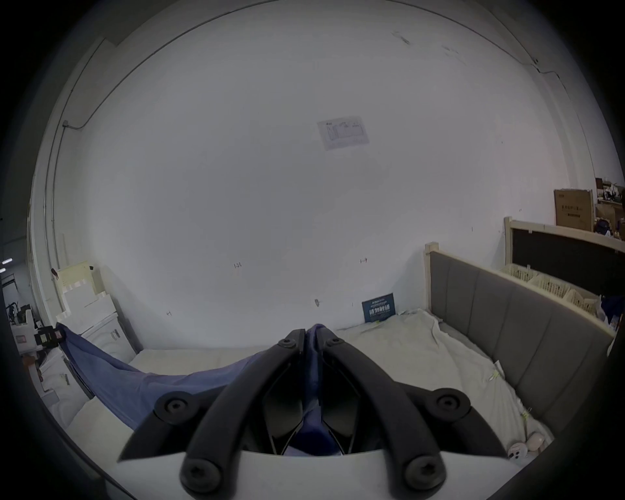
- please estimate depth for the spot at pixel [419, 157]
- I'd estimate 80.6 centimeters.
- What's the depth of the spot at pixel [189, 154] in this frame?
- The camera is 77.9 centimeters from the spot at pixel [189, 154].
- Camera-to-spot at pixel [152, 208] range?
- About 82.2 centimeters.
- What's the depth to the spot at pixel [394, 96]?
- I'd say 74.1 centimeters.
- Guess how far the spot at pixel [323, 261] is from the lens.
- Depth: 89.2 centimeters.
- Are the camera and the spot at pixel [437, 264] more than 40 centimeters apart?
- Yes.
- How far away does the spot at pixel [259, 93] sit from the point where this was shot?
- Close to 73.3 centimeters.
